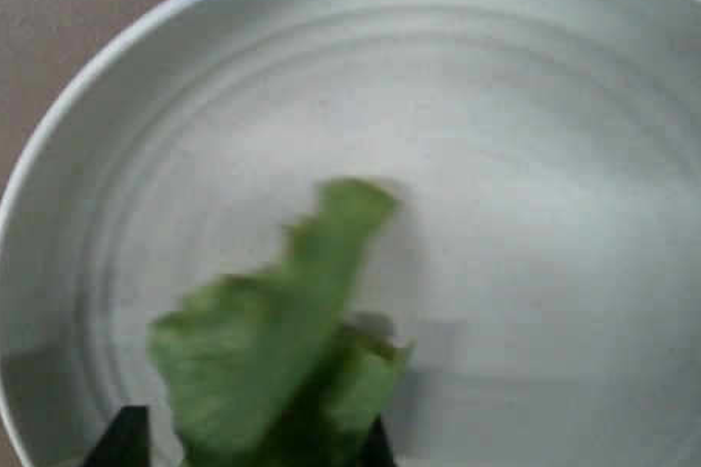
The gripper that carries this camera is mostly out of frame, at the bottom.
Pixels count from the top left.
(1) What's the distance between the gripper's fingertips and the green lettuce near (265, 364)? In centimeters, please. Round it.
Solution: 5 cm.
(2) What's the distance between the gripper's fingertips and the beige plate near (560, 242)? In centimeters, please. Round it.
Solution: 10 cm.
